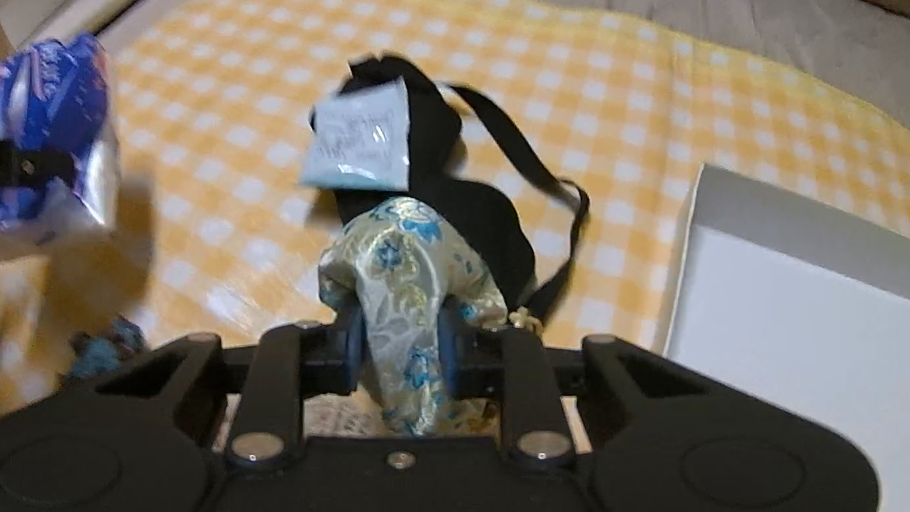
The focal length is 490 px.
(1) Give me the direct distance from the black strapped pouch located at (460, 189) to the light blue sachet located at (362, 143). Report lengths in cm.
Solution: I get 7.2 centimeters.
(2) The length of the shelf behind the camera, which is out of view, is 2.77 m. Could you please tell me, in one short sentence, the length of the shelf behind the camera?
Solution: The shelf behind the camera is 2.77 m long.
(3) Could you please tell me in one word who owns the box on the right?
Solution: Unknown
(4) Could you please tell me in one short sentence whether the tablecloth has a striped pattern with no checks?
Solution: No, the tablecloth has a checked pattern.
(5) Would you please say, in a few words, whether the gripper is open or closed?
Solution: Closed on floral fabric
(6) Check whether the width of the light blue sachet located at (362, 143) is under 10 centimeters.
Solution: yep
